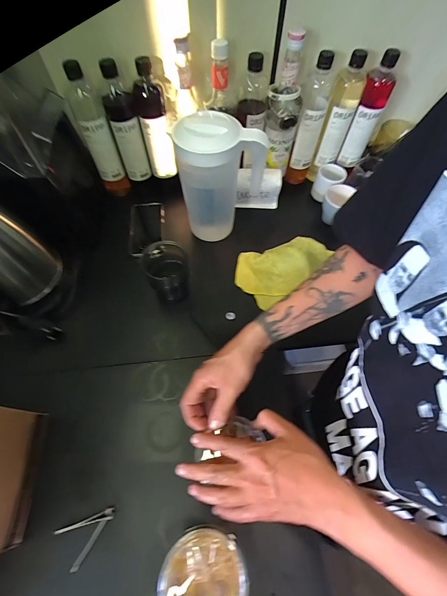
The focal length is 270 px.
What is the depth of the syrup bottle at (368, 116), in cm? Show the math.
Edges: (393, 47), (349, 169)
True size ≈ 29.7 cm
Size in pixels = √((393 − 349)² + (169 − 47)²) = 130 px
Depth = focal length × true size / size in pixels = 270 × 29.7 / 130 = 61.7 cm
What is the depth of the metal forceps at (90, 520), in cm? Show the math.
Edges: (53, 534), (114, 507)
True size ≈ 9.4 cm
Size in pixels = √((114 − 53)² + (534 − 507)²) = 67 px
Depth = focal length × true size / size in pixels = 270 × 9.4 / 67 = 37.9 cm
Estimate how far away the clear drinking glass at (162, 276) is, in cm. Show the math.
Edges: (165, 240), (165, 305)
True size ≈ 13.0 cm
Size in pixels = 305 − 240 = 65 px
Depth = focal length × true size / size in pixels = 270 × 13.0 / 65 = 54.0 cm
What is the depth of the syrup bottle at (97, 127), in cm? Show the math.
Edges: (67, 59), (120, 196)
True size ≈ 31.5 cm
Size in pixels = √((120 − 67)² + (196 − 59)²) = 147 px
Depth = focal length × true size / size in pixels = 270 × 31.5 / 147 = 57.9 cm
